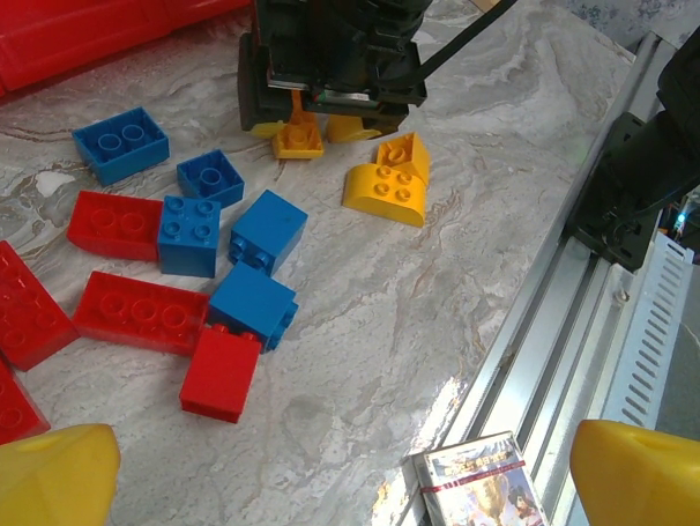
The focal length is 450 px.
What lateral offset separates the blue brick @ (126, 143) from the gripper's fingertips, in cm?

left 14

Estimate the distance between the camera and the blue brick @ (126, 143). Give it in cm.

29

